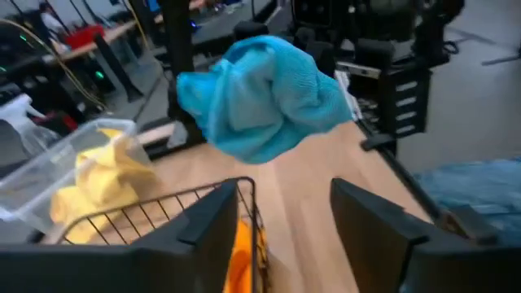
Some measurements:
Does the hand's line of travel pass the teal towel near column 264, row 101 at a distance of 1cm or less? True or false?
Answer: False
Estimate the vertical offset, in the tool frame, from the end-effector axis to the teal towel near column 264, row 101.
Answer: Up: 0.023m
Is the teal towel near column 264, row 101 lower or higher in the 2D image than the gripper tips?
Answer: Higher
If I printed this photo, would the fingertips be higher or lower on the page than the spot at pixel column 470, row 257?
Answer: Higher
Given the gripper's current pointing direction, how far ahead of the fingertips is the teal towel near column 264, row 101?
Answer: 0.093m
